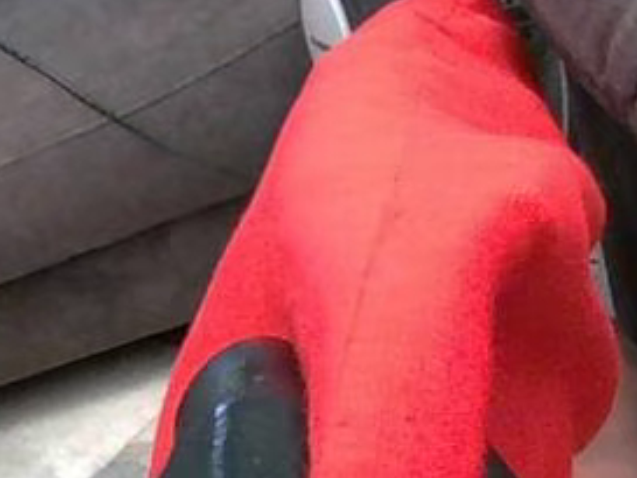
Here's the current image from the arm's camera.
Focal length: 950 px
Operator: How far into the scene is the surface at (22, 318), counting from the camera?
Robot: 96.6 centimeters
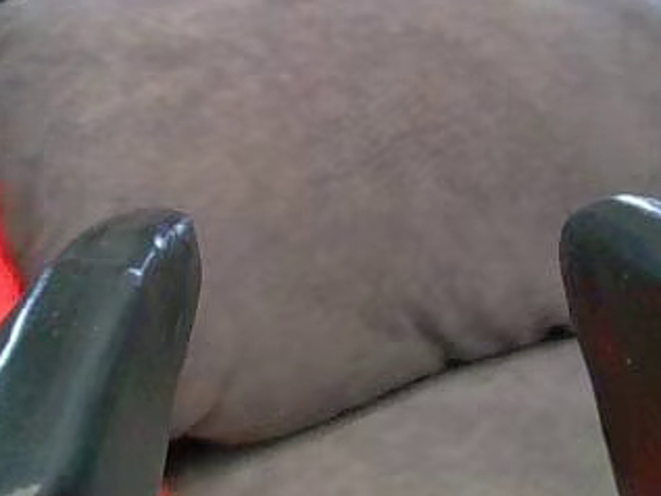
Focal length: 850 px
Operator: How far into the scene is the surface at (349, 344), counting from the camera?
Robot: 36.0 centimeters
